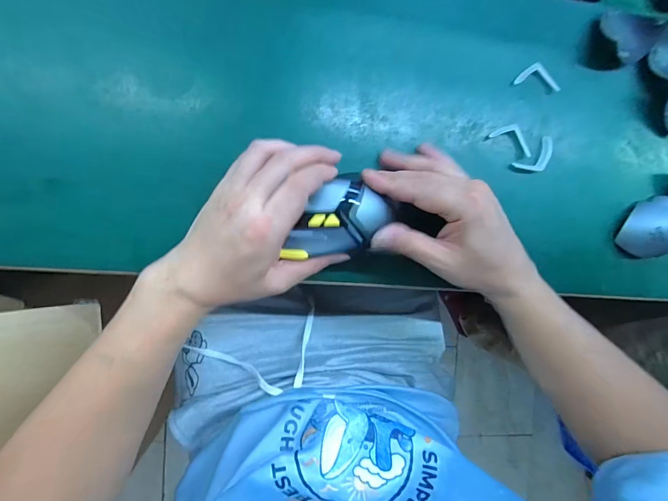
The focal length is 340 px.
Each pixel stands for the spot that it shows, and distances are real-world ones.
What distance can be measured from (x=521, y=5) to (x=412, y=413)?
0.462m

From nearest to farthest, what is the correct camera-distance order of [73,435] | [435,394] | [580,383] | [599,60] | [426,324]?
[73,435] < [580,383] < [599,60] < [435,394] < [426,324]

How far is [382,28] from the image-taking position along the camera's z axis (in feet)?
1.112

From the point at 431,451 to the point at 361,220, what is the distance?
230 mm

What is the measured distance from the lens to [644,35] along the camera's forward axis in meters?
0.354

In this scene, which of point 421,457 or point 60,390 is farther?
point 421,457

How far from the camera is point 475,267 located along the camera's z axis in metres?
0.273

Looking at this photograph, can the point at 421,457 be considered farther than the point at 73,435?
Yes

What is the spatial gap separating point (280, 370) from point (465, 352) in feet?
2.745

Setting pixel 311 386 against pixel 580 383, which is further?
pixel 311 386

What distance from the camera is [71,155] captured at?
30.2 cm

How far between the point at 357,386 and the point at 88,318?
29.2 cm

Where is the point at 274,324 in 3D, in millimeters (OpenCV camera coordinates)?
(-81, 101, 468)

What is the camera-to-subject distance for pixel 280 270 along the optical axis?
284 mm

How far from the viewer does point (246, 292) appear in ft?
0.880

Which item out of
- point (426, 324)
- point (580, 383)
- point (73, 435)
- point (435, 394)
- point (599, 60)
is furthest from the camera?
point (426, 324)

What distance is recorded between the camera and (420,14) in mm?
352

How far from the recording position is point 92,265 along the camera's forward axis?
318 mm

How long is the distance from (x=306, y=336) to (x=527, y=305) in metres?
0.259

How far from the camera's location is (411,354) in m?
0.467

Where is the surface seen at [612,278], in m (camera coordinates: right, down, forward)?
(0.304, 0.031, 0.376)

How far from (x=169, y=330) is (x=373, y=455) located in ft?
0.702

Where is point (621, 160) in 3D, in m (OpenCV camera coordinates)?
(0.311, -0.098, 0.373)
